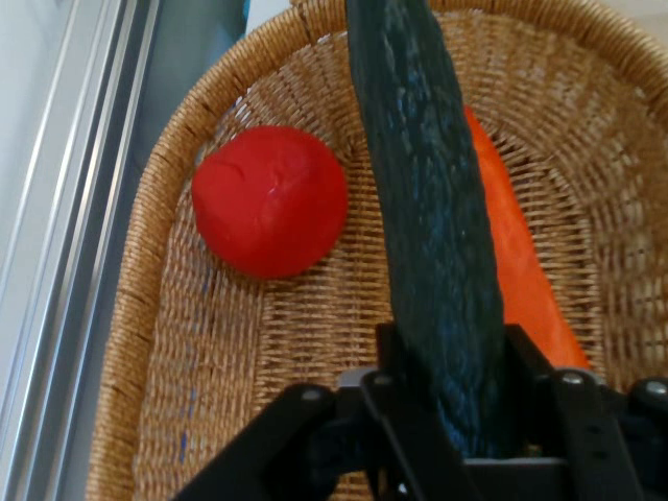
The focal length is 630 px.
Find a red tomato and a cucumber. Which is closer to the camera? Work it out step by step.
Red tomato: pixel (270, 200), depth ≈ 29.8 cm
Cucumber: pixel (429, 231), depth ≈ 14.9 cm
Depths: 14.9 < 29.8
Closer to the camera: cucumber
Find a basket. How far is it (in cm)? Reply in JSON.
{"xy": [187, 344], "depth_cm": 32.8}
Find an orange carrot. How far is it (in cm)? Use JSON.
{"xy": [516, 270], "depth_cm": 28.1}
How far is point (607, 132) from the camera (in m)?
0.30
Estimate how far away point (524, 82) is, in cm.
32.3
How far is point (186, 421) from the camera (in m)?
0.32
